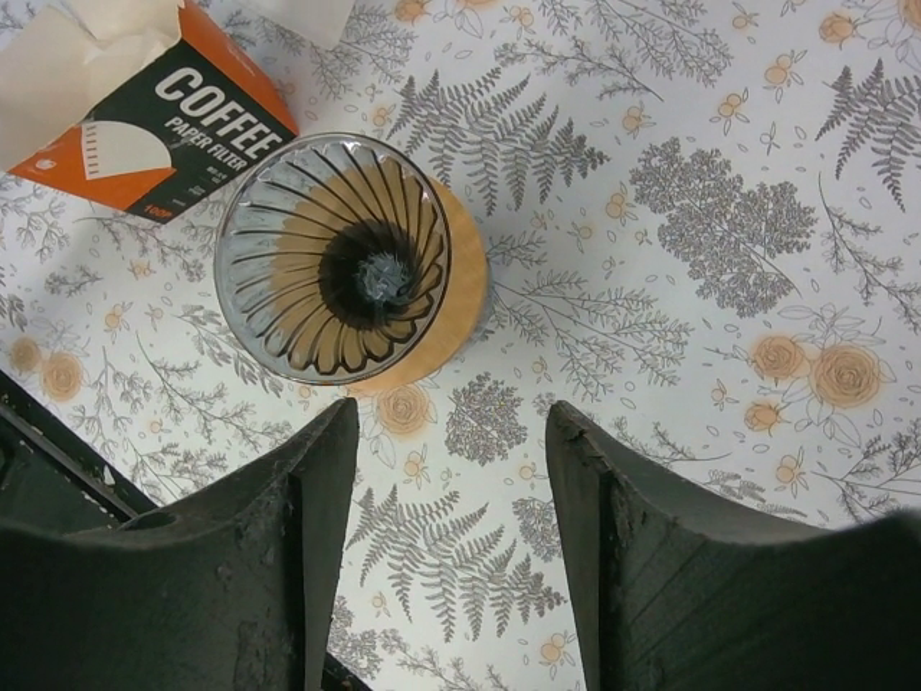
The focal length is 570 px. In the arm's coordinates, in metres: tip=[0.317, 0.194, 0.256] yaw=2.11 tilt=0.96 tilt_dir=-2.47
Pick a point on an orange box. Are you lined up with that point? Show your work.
Orange box: pixel (135, 108)
Where the gripper would land if lowered straight down: (517, 396)
Gap right in the picture ≈ -0.208 m
Gap up in the picture ≈ 0.170 m
Picture right, in the arm's axes = (cos(yaw), sin(yaw)) = (cos(2.11), sin(2.11)) = (-0.513, 0.858)
Picture up, in the arm's axes = (-sin(yaw), cos(yaw)) = (-0.858, -0.513)
Move = gap right × picture right + gap up × picture up = -0.208 × (-0.513, 0.858) + 0.170 × (-0.858, -0.513) = (-0.039, -0.266) m
Target = tip + move = (0.317, 0.194) + (-0.039, -0.266) = (0.278, -0.072) m
Length of the move = √((-0.039)² + (-0.266)²) = 0.269 m
Lined up (within 0.02 m)? 0.269 ≥ 0.02, so no
